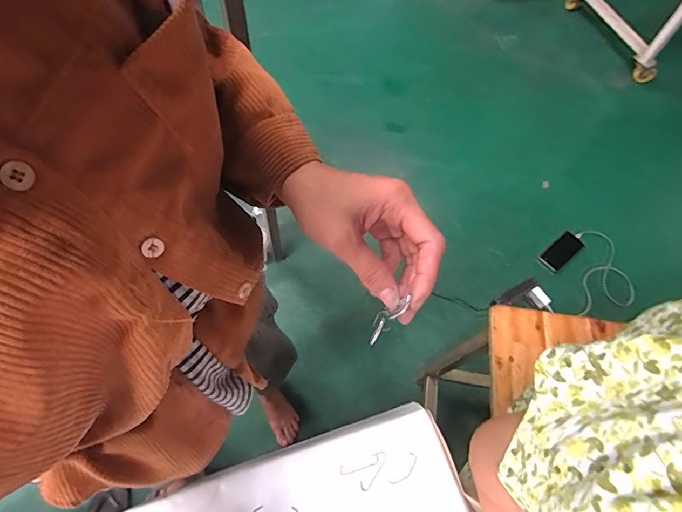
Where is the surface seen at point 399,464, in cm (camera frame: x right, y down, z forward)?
(6.4, 22.9, 47.7)

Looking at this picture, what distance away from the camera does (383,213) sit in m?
0.282

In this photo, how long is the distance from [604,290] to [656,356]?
1343 millimetres

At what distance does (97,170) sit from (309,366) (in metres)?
1.174

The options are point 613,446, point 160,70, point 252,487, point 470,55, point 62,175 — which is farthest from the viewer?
point 470,55

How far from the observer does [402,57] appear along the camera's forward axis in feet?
6.845

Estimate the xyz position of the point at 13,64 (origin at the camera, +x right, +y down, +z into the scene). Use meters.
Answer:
(-0.125, -0.073, 0.158)

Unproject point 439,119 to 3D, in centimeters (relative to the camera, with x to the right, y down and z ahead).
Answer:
(42.6, -59.5, 189.8)

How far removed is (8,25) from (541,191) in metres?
1.734

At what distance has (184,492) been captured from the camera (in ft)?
1.497

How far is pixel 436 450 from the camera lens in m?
0.487

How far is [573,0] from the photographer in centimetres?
205.2

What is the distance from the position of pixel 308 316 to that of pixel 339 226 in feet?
3.725

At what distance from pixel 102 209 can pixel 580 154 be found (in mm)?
1925

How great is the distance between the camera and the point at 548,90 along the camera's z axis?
193.1 cm

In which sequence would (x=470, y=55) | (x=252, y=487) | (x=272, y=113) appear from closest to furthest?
(x=272, y=113) → (x=252, y=487) → (x=470, y=55)

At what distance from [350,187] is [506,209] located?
152.2 centimetres

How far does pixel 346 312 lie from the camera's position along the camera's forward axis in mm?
1414

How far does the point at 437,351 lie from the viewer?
4.423 ft

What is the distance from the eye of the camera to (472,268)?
1.492 metres

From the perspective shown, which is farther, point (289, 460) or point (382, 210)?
point (289, 460)

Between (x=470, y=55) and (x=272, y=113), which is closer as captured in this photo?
(x=272, y=113)

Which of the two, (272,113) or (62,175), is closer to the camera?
(62,175)
